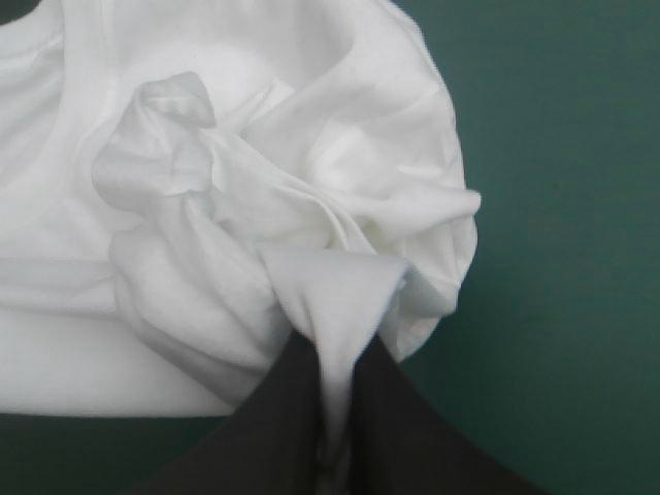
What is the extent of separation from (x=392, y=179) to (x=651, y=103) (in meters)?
0.12

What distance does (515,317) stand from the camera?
0.703 ft

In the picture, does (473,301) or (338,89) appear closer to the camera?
(338,89)

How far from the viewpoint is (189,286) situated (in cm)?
12.5

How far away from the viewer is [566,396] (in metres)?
0.21

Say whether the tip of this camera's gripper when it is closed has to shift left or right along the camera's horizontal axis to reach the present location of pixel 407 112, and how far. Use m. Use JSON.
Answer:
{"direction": "right", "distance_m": 0.024}

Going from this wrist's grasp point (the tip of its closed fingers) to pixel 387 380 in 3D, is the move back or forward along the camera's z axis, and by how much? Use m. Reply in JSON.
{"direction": "back", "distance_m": 0.032}

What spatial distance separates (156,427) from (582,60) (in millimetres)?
244

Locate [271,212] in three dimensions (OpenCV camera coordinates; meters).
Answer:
(-0.018, -0.003, 0.159)

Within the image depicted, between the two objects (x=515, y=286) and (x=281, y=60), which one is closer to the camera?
(x=281, y=60)

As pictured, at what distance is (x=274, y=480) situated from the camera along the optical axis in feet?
0.20

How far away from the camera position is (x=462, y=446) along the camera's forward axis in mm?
72

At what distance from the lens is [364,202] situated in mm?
157

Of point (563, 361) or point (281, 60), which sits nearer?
point (281, 60)

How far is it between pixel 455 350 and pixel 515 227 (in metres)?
0.06

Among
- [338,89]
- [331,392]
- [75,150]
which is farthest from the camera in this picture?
[75,150]

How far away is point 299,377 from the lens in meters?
0.09

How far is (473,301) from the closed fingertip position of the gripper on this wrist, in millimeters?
112

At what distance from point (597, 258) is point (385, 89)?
4.61 inches

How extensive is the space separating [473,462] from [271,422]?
0.03 meters

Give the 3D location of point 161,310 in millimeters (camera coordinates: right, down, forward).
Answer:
(-41, 21, 125)

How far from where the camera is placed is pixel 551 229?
21.2cm

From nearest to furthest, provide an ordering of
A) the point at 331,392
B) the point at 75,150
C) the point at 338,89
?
the point at 331,392 < the point at 338,89 < the point at 75,150

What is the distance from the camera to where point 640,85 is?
0.21m

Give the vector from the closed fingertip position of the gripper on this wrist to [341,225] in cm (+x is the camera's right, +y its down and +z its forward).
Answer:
(0.3, -3.2, 3.2)

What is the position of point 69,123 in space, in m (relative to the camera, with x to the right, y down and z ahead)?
(-0.096, -0.037, 0.191)

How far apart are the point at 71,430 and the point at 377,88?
217mm
